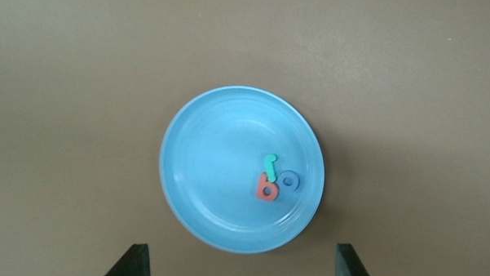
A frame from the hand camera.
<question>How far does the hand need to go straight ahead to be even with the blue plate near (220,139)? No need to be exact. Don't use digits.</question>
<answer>nine inches</answer>
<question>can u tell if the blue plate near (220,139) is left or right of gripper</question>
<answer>left</answer>
